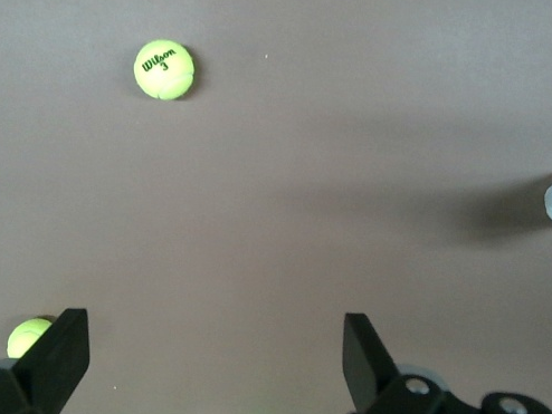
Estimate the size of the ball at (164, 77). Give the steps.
True span ~ 6.6 cm
Endpoints: (164, 40), (164, 99)
Span in the image = 99 - 40 = 59 px
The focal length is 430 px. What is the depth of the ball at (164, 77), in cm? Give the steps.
Depth = focal length * true span / span in the image = 430 * 6.6 / 59 = 48.1 cm
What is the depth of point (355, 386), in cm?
13.2
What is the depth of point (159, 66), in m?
0.48
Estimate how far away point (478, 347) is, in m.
0.62
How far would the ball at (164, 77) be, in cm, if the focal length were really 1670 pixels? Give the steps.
Depth = focal length * true span / span in the image = 1670 * 6.6 / 59 = 186.8 cm
